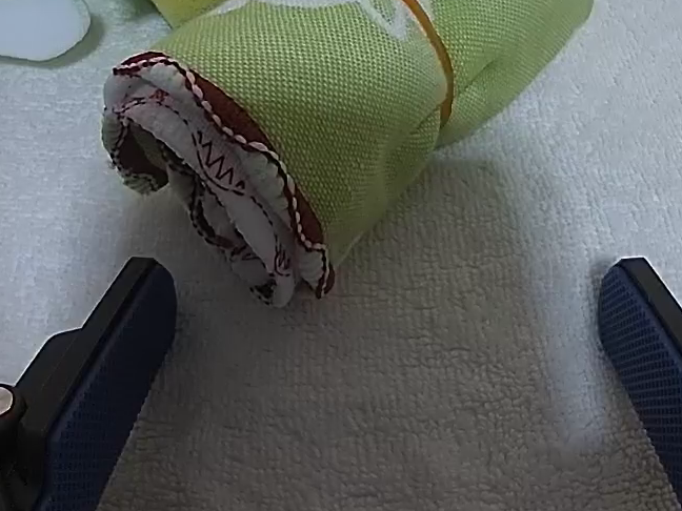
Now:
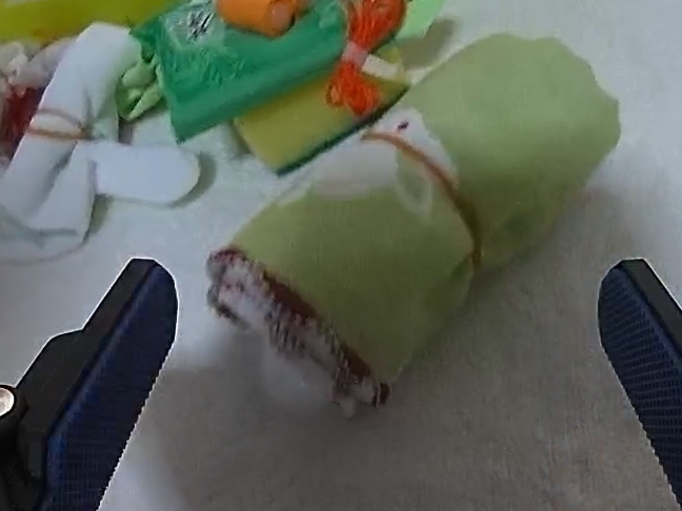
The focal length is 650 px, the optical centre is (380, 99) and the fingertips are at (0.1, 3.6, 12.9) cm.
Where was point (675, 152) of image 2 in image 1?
[636, 48]
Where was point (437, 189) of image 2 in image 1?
[409, 16]
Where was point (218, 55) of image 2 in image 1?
out of view
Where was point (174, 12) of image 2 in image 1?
out of view
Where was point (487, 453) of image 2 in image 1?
[461, 362]
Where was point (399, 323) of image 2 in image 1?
[359, 175]
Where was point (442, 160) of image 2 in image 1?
out of view
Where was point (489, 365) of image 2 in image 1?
[451, 251]
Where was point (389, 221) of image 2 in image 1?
[357, 39]
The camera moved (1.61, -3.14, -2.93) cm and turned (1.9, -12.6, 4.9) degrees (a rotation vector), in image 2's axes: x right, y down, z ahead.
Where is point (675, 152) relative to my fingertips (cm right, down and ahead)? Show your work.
In image 1: (636, 48)
Lens distortion: noticeable, but triangulation still works here
Without the rotation = (636, 48) rotated by (-1.9, 12.6, -4.9) degrees = (813, 34)
Shift in x = 813 - 675 = 138 px
Pixels from centre = 813 - 380 = 433 px
Depth = (focal length * move right - pixels from centre * move ahead) / shift = (650 * 1.61 - 433 * (-2.93)) / 138 = (1046.5 - (-1268.69)) / 138 = 2315.19 / 138 = 16.8 cm
Right of the camera ~ 8.2 cm
Down from the camera ~ 1.5 cm
From the fingertips = (right, down, depth) - fingertips = (8.2, 1.5, 16.8) - (0.1, 3.6, 12.9) = (8.1, -2.1, 3.9) cm
Between the fingers? no
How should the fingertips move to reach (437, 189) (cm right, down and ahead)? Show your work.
In image 1: (409, 16)
Lens distortion: small
Without the rotation = (409, 16) rotated by (-1.9, 12.6, -4.9) degrees = (549, 27)
Shift in y = 27 - 189 = -162 px
Pixels from centre = 27 - 99 = -72 px
Depth = (focal length * move down - pixels from centre * move ahead) / shift = (650 * (-3.14) - (-72) * (-2.93)) / (-162) = (-2041 - 210.96) / (-162) = -2251.96 / (-162) = 13.9 cm
Right of the camera = (x - centre x) * depth / focal length = (437 - 380) * 13.9 / 650 = 1.2 cm
Down from the camera = (y - centre y) * depth / focal length = (189 - 99) * 13.9 / 650 = 1.9 cm
From the fingertips = (right, down, depth) - fingertips = (1.2, 1.9, 13.9) - (0.1, 3.6, 12.9) = (1.1, -1.7, 1.0) cm
Between the fingers? maybe
